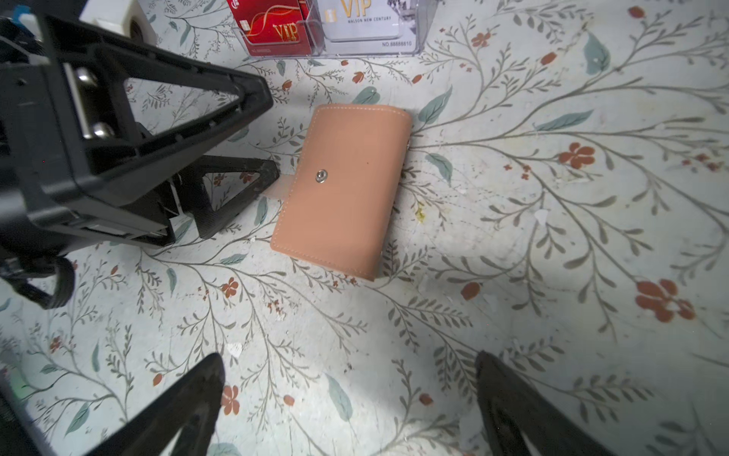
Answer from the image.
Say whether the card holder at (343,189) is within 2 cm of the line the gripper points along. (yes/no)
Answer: No.
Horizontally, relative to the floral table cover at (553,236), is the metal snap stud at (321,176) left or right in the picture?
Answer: left
